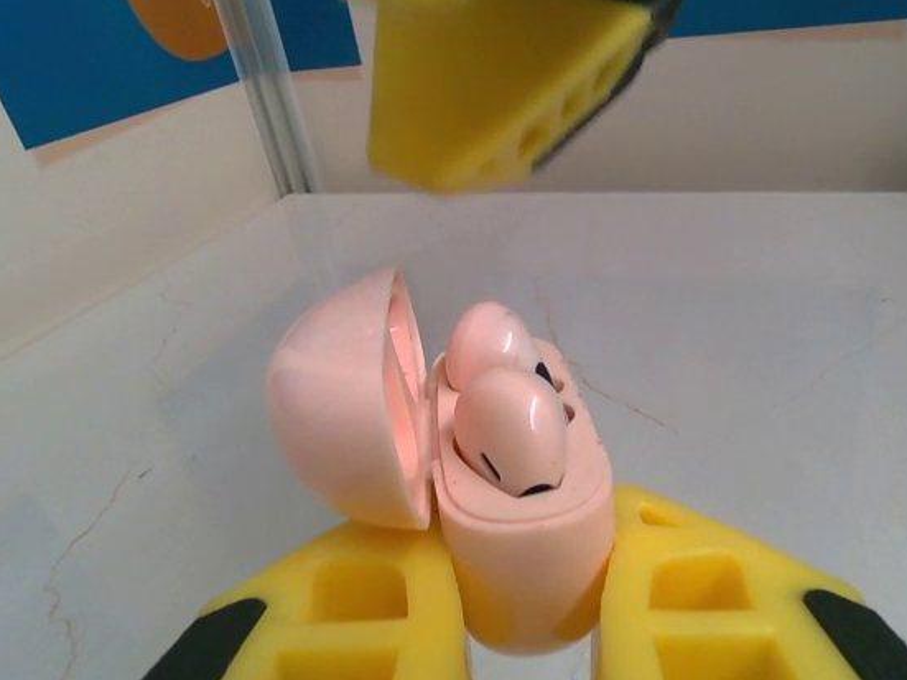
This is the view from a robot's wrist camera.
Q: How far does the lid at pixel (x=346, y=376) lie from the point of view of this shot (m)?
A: Roughly 0.065 meters.
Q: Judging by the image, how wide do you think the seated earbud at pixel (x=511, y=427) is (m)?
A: I'd estimate 0.013 meters.
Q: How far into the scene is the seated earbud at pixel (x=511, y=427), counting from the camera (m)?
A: Its depth is about 0.069 meters.
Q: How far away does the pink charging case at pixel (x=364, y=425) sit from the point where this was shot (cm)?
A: The camera is 6.3 centimeters from the pink charging case at pixel (x=364, y=425).
